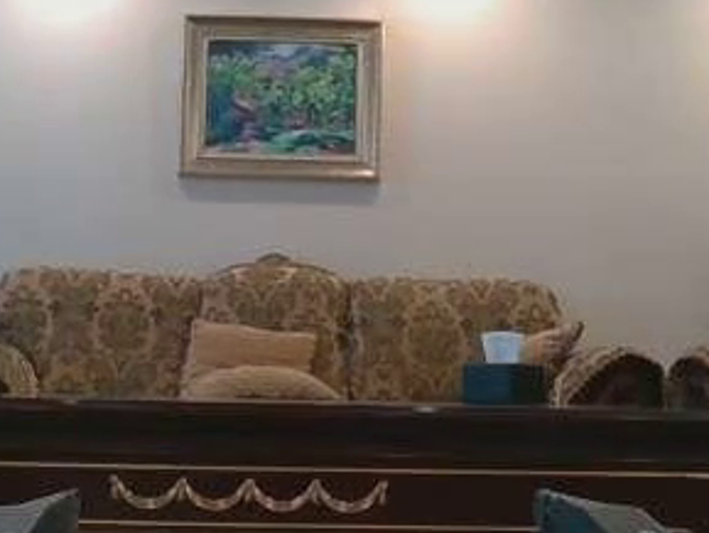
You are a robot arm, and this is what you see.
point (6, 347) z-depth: 329.6 centimeters
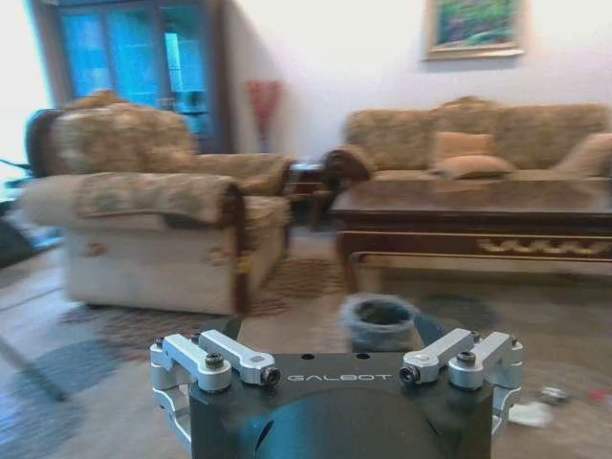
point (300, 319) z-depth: 176.6 centimeters
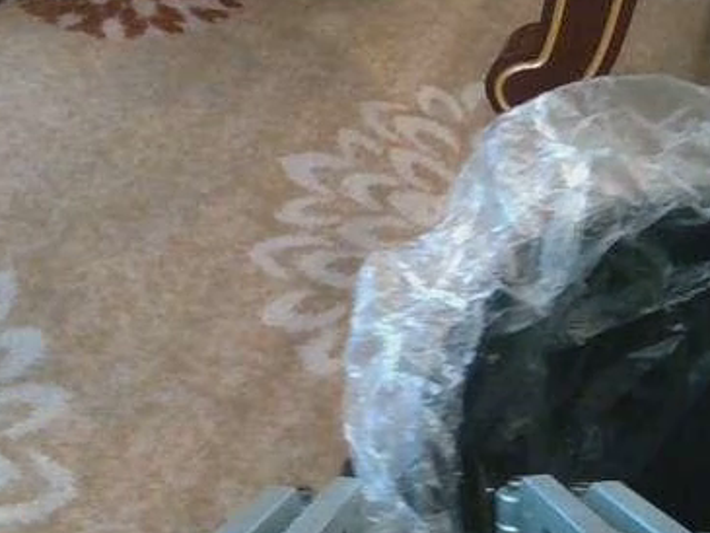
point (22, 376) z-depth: 47.4 centimeters
